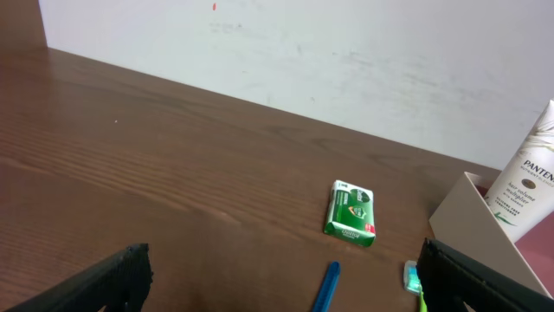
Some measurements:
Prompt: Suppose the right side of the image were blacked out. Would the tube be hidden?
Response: Yes.

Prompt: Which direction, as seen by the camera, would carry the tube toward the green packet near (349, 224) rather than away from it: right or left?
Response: Left.

